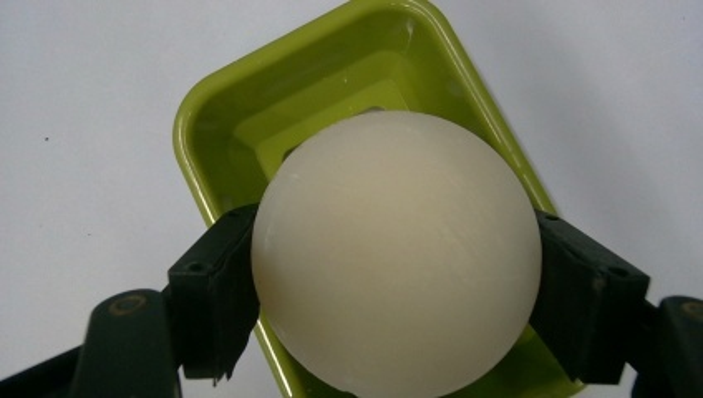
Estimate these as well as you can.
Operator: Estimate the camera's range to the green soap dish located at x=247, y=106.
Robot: 12.3 centimetres
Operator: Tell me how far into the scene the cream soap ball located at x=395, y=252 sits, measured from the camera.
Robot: 7.1 centimetres
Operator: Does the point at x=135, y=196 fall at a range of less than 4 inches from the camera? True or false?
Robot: false
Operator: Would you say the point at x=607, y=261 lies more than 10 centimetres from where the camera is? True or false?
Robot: false
